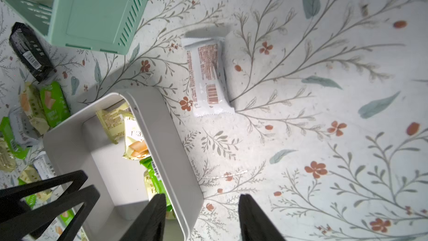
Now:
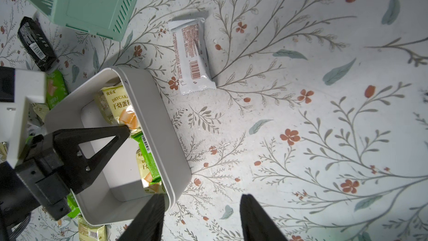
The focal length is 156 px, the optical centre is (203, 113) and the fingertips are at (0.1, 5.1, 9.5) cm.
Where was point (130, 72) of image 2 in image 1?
[138, 94]
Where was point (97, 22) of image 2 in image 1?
[101, 38]
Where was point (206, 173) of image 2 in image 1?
[219, 199]
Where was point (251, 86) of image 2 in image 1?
[274, 113]
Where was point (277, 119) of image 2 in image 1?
[302, 150]
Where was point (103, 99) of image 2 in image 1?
[107, 118]
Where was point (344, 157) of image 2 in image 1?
[377, 195]
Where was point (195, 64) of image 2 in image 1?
[212, 88]
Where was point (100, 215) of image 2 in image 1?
[106, 237]
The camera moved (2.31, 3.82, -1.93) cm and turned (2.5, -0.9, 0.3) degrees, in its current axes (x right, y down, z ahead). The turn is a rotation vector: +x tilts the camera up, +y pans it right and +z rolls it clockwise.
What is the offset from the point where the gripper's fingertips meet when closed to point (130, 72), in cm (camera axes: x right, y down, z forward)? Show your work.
Match in image 1: (138, 94)
Lens distortion: small
Without the rotation = (138, 94) rotated by (-2.5, 0.9, -0.3) degrees = (141, 101)
Shift in y = 101 - 72 = 29 px
Pixels from centre = 101 - 113 = -12 px
Depth = (focal length * move down - pixels from centre * move ahead) / shift = (156 * 3.82 - (-12) * (-1.93)) / 29 = (595.92 - 23.16) / 29 = 572.76 / 29 = 19.8 cm
Right of the camera: about -9.3 cm
Down from the camera: about -4.8 cm
From the fingertips = (right, down, depth) - fingertips = (-9.3, -4.8, 19.8) - (0.1, 5.1, 9.5) = (-9.4, -9.9, 10.3) cm
Between the fingers? no
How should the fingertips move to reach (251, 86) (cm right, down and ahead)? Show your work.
Match in image 1: (274, 113)
Lens distortion: small
Without the rotation = (274, 113) rotated by (-2.5, 0.9, -0.3) degrees = (277, 119)
Shift in y = 119 - 86 = 33 px
Pixels from centre = 119 - 113 = 6 px
Depth = (focal length * move down - pixels from centre * move ahead) / shift = (156 * 3.82 - 6 * (-1.93)) / 33 = (595.92 - (-11.58)) / 33 = 607.5 / 33 = 18.4 cm
Right of the camera: about 5.6 cm
Down from the camera: about -3.0 cm
From the fingertips = (right, down, depth) - fingertips = (5.6, -3.0, 18.4) - (0.1, 5.1, 9.5) = (5.5, -8.1, 8.9) cm
Between the fingers? no
